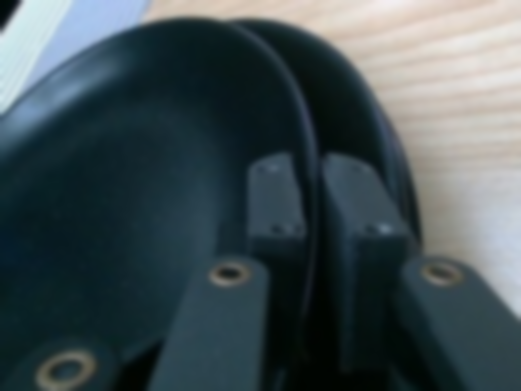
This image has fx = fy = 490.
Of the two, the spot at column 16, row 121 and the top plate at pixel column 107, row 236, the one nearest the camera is the top plate at pixel column 107, row 236.
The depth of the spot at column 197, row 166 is 17.7 cm.
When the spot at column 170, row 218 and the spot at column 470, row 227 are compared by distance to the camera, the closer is the spot at column 470, row 227.
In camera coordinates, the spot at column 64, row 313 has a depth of 18.8 cm.
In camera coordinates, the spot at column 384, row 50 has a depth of 18.1 cm.
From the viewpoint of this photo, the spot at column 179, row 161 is 18.4 cm away.
